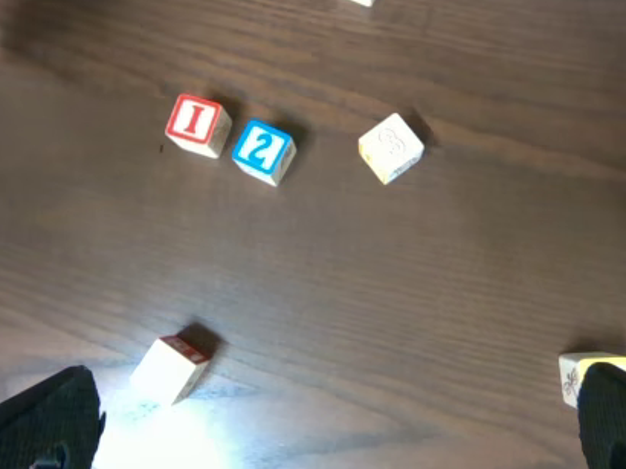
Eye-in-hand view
How far to the side of the end effector does the small block seen at (571,367) lie in mm?
Answer:
right by 142
How far does the cube seen at (391,147) sit from the gripper fingertips in mm?
Answer:
235
Ignoring left-right and up-down, how far ahead of the fingers along the gripper's axis is the small block seen at (571,367) in mm?
Answer:
160
